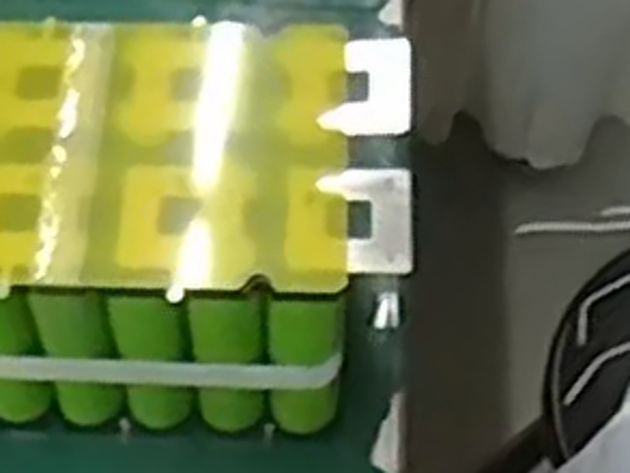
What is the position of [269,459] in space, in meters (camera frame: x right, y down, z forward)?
(-0.022, 0.104, 0.666)

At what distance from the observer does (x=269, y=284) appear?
0.563m

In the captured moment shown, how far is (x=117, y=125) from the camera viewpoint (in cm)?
60.1

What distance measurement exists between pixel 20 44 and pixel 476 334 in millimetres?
1034

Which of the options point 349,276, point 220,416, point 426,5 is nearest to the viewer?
point 349,276

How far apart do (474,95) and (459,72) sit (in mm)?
39

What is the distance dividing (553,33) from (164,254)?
87.3 cm

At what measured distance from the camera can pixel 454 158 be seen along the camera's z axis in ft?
4.946

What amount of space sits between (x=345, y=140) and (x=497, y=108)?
878mm

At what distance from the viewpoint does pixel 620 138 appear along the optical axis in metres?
1.512

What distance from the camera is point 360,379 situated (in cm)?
68.4

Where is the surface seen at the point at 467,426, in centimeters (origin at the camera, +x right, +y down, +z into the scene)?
(17.0, 21.4, 161.4)

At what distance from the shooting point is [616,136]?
151.5cm

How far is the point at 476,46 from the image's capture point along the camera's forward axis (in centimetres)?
138.7

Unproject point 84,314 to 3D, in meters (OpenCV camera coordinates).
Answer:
(-0.100, 0.034, 0.606)

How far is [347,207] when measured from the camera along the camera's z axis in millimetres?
577

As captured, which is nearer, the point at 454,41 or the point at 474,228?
the point at 454,41

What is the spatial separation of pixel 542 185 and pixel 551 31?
20.6 centimetres

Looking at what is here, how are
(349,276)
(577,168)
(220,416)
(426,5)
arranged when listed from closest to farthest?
(349,276) < (220,416) < (426,5) < (577,168)

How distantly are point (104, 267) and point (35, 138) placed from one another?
0.069 metres

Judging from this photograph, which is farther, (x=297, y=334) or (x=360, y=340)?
(x=360, y=340)

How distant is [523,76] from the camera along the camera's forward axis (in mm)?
1414

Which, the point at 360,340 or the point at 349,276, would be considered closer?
the point at 349,276
